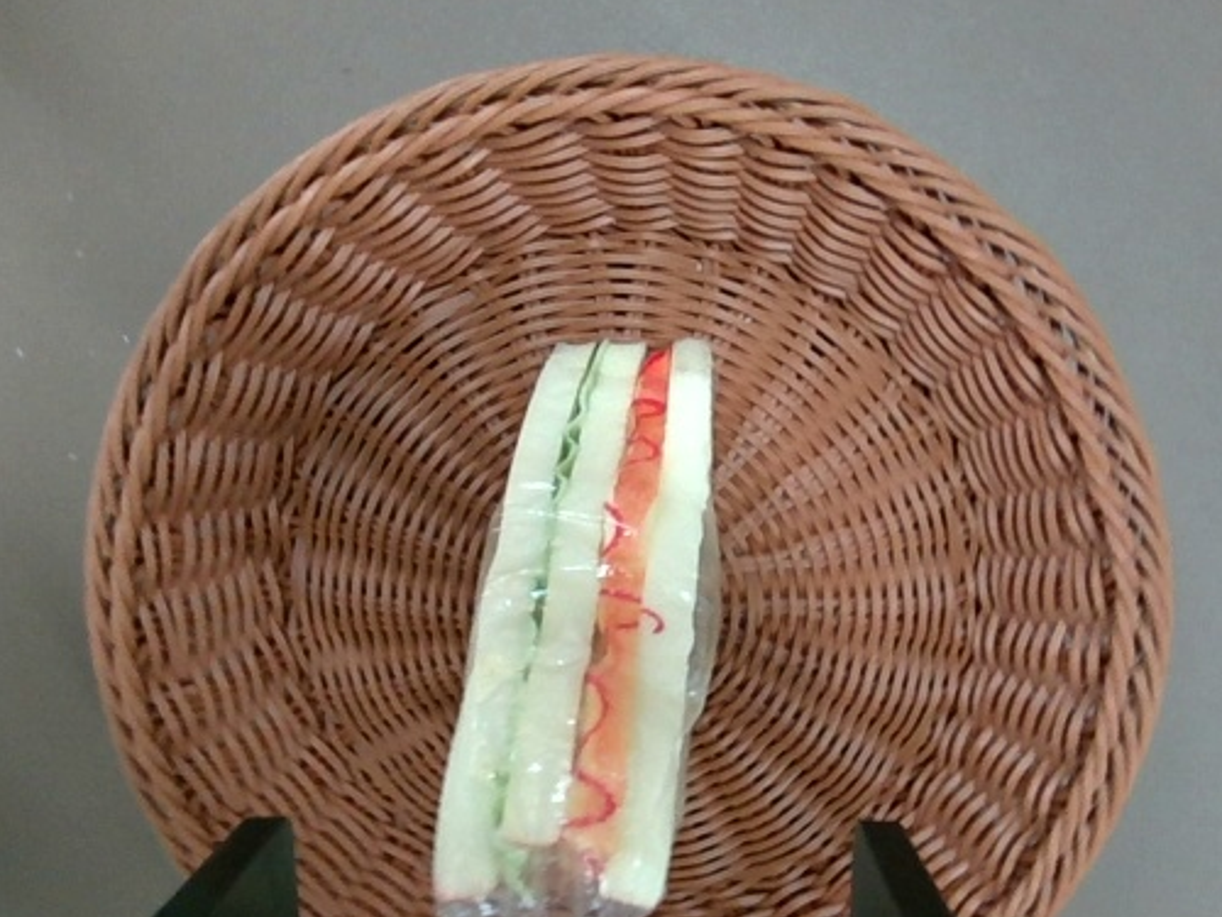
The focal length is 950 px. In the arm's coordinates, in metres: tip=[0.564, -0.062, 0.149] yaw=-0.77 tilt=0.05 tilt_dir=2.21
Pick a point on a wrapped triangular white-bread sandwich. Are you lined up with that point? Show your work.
Wrapped triangular white-bread sandwich: at (585, 644)
Going straight down, the gripper lands at: (600, 758)
Gap right in the picture ≈ -0.005 m
Gap up in the picture ≈ 0.019 m
Picture right, in the arm's axes = (cos(yaw), sin(yaw)) = (cos(-0.77), sin(-0.77)) = (0.718, -0.696)
Picture up, in the arm's axes = (-sin(yaw), cos(yaw)) = (0.696, 0.718)
Move = gap right · picture right + gap up · picture up = -0.005 · (0.718, -0.696) + 0.019 · (0.696, 0.718) = (0.010, 0.017) m
Target = tip + move = (0.564, -0.062) + (0.010, 0.017) = (0.574, -0.045) m
Length of the move = √(0.010² + 0.017²) = 0.01972 m
Lined up (within 0.02 m)? 0.01972 < 0.02, so yes
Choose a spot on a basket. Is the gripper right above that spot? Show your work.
Basket: at (353, 275)
Going straight down, the gripper lands at: (600, 758)
Gap right in the picture ≈ -0.076 m
Gap up in the picture ≈ 0.107 m
Picture right, in the arm's axes = (cos(yaw), sin(yaw)) = (cos(-0.77), sin(-0.77)) = (0.718, -0.696)
Picture up, in the arm's axes = (-sin(yaw), cos(yaw)) = (0.696, 0.718)
Move = gap right · picture right + gap up · picture up = -0.076 · (0.718, -0.696) + 0.107 · (0.696, 0.718) = (0.020, 0.130) m
Target = tip + move = (0.564, -0.062) + (0.020, 0.130) = (0.584, 0.068) m
Length of the move = √(0.020² + 0.130²) = 0.132 m
Lined up (within 0.02 m)? 0.132 ≥ 0.02, so no
